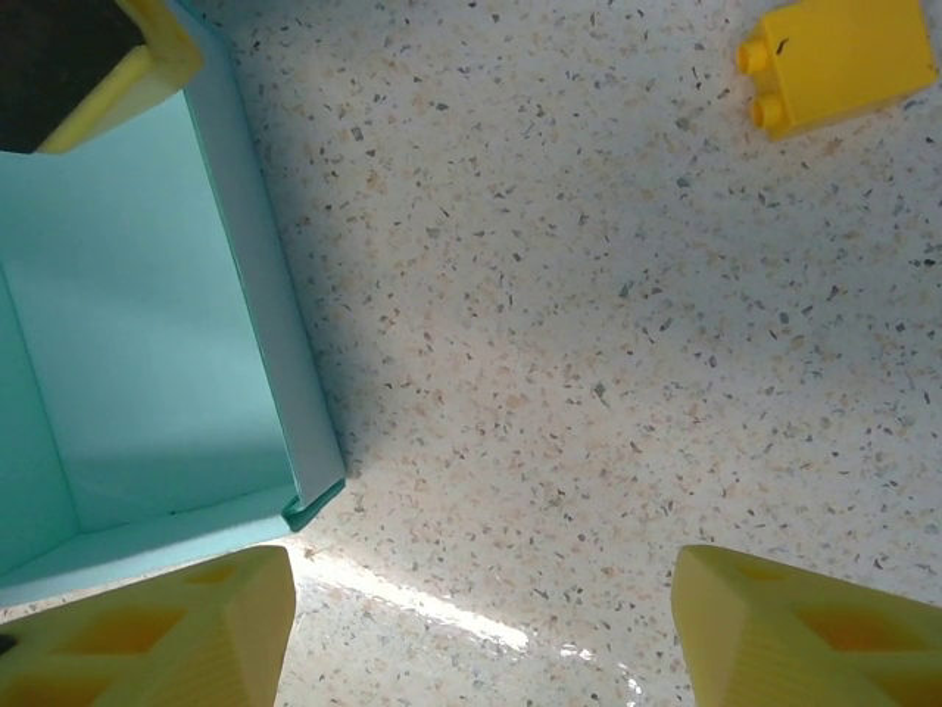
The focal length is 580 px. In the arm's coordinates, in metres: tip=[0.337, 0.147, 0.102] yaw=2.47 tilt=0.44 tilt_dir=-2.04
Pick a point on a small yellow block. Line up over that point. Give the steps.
Small yellow block: pixel (826, 62)
Where the gripper would land: (506, 461)
Gap right in the picture ≈ 0.087 m
Gap up in the picture ≈ 0.112 m
Picture right, in the arm's axes = (cos(yaw), sin(yaw)) = (cos(2.47), sin(2.47)) = (-0.783, 0.622)
Picture up, in the arm's axes = (-sin(yaw), cos(yaw)) = (-0.622, -0.783)
Move = gap right · picture right + gap up · picture up = 0.087 · (-0.783, 0.622) + 0.112 · (-0.622, -0.783) = (-0.138, -0.034) m
Goal = tip + move = (0.337, 0.147) + (-0.138, -0.034) = (0.199, 0.113) m
Distance to move = √((-0.138)² + (-0.034)²) = 0.142 m
Lined up before the move (within 0.02 m)? 0.142 ≥ 0.02, so no
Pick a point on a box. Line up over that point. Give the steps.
Box: pixel (168, 435)
Where the gripper would land: (506, 461)
Gap right in the picture ≈ -0.116 m
Gap up in the picture ≈ 0.008 m
Picture right, in the arm's axes = (cos(yaw), sin(yaw)) = (cos(2.47), sin(2.47)) = (-0.783, 0.622)
Picture up, in the arm's axes = (-sin(yaw), cos(yaw)) = (-0.622, -0.783)
Move = gap right · picture right + gap up · picture up = -0.116 · (-0.783, 0.622) + 0.008 · (-0.622, -0.783) = (0.086, -0.078) m
Goal = tip + move = (0.337, 0.147) + (0.086, -0.078) = (0.423, 0.069) m
Distance to move = √(0.086² + (-0.078)²) = 0.116 m
Lined up before the move (within 0.02 m)? 0.116 ≥ 0.02, so no
